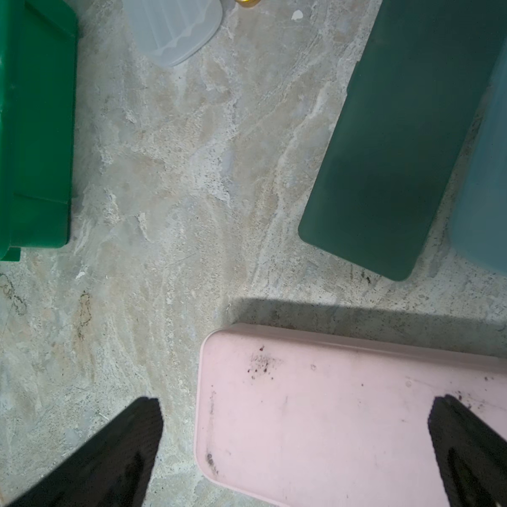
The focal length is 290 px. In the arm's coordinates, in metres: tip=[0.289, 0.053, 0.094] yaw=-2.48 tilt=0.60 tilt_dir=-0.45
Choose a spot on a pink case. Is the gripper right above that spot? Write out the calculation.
Pink case: pixel (312, 407)
Spot straight below the gripper: (321, 358)
Error right in the picture ≈ -0.004 m
Error up in the picture ≈ -0.025 m
Picture right, in the arm's axes = (cos(yaw), sin(yaw)) = (cos(-2.48), sin(-2.48)) = (-0.789, -0.614)
Picture up, in the arm's axes = (-sin(yaw), cos(yaw)) = (0.614, -0.789)
Move = error right · picture right + error up · picture up = -0.004 · (-0.789, -0.614) + (-0.025) · (0.614, -0.789) = (-0.012, 0.022) m
Target = tip + move = (0.289, 0.053) + (-0.012, 0.022) = (0.277, 0.075) m
Distance to move = √((-0.012)² + 0.022²) = 0.025 m
Lined up (within 0.02 m)? 0.025 ≥ 0.02, so no
